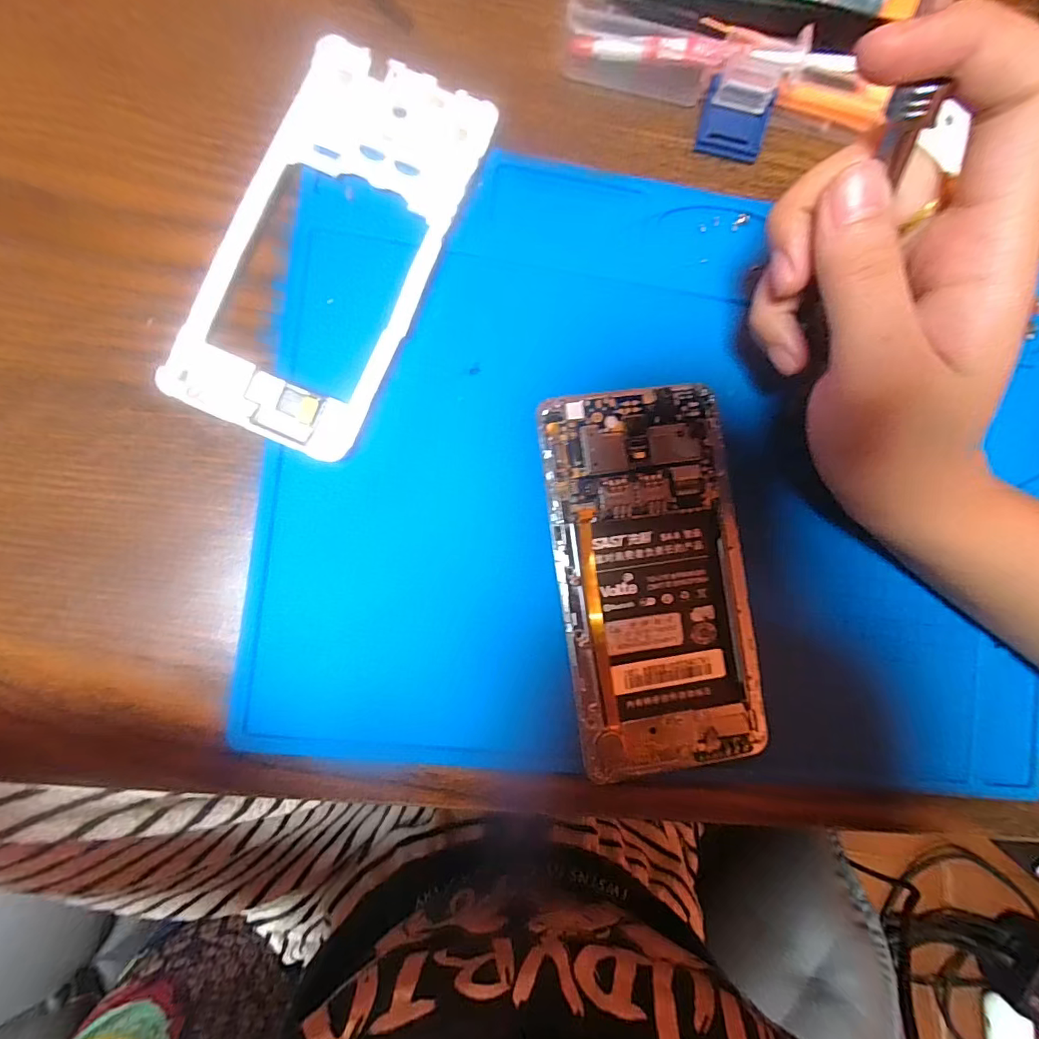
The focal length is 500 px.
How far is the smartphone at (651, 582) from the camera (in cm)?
18.7
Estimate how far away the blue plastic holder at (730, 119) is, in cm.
19.6
